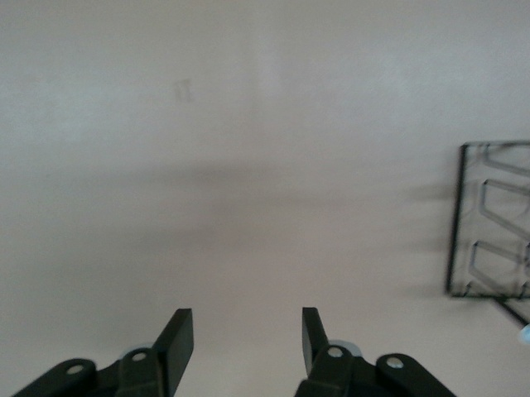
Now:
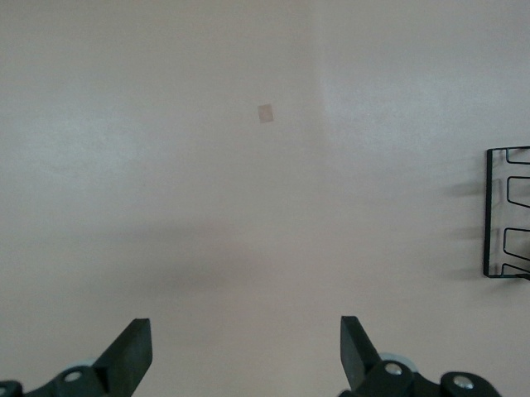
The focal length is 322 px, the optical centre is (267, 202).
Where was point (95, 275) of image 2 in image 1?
[5, 273]
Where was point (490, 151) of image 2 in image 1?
[465, 148]
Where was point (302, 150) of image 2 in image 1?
[231, 139]
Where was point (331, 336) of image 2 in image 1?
[267, 350]
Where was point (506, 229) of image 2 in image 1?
[477, 242]
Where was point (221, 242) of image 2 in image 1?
[140, 244]
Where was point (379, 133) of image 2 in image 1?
[326, 119]
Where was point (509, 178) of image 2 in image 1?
[486, 181]
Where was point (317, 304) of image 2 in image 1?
[251, 316]
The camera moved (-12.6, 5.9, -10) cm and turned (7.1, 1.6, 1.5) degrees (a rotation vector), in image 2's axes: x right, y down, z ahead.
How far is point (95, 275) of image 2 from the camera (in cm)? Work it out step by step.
Match in image 1: (5, 273)
Lens distortion: small
Without the rotation = (5, 273) rotated by (-7.1, -1.6, -1.5) degrees = (-18, 326)
Shift in x = -18 - 95 = -113 px
Pixels from centre = -18 - 267 = -285 px
Depth = (focal length · move right - pixels from centre · move ahead) / shift = (322 · (-12.6) - (-285) · (-10)) / (-113) = (-4057.2 - 2850) / (-113) = -6907.2 / (-113) = 61.1 cm
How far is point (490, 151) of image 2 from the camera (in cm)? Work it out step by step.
Match in image 1: (465, 148)
Lens distortion: small
Without the rotation = (465, 148) rotated by (-7.1, -1.6, -1.5) degrees = (449, 184)
Shift in x = 449 - 490 = -41 px
Pixels from centre = 449 - 267 = 182 px
Depth = (focal length · move right - pixels from centre · move ahead) / shift = (322 · (-12.6) - 182 · (-10)) / (-41) = (-4057.2 - (-1820)) / (-41) = -2237.2 / (-41) = 54.6 cm
